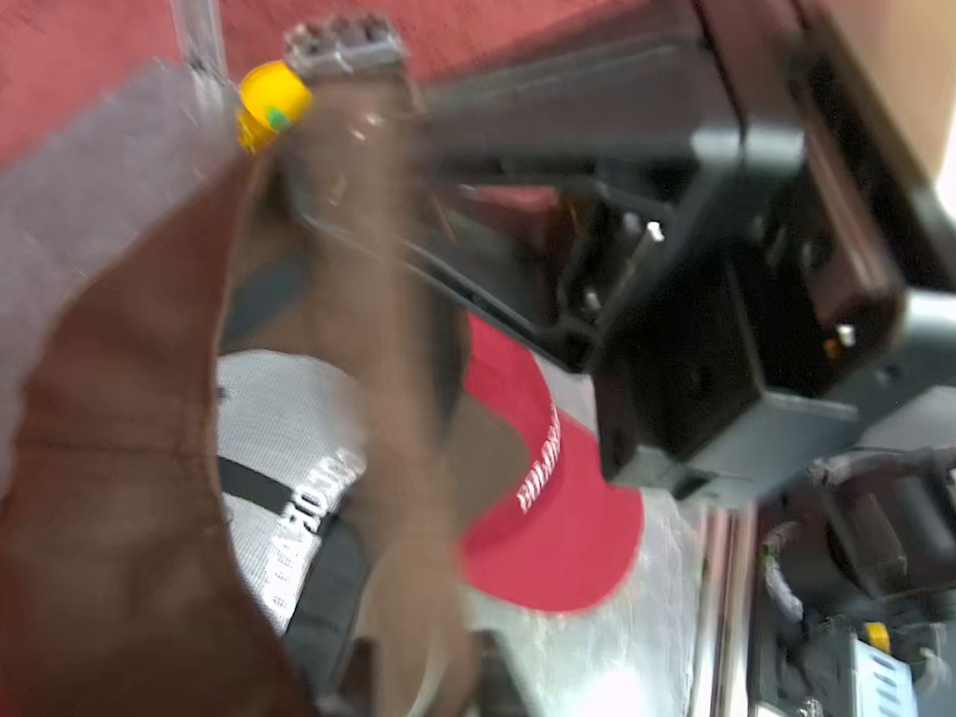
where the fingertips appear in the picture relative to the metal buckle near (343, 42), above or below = below
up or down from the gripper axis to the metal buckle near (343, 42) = up
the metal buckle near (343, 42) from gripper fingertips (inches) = 4
